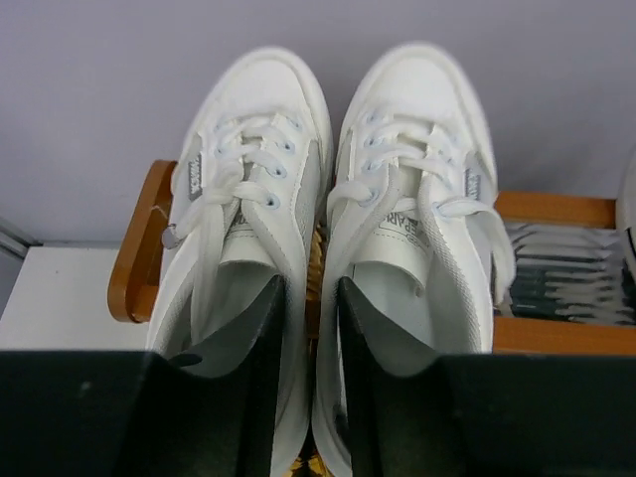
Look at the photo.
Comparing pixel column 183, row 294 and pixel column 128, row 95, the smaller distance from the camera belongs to pixel column 183, row 294.
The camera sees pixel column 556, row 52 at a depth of 278 millimetres.
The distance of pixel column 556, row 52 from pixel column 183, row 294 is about 303 millimetres.
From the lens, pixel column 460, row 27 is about 265 millimetres away.
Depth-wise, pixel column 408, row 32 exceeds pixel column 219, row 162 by 93 millimetres.
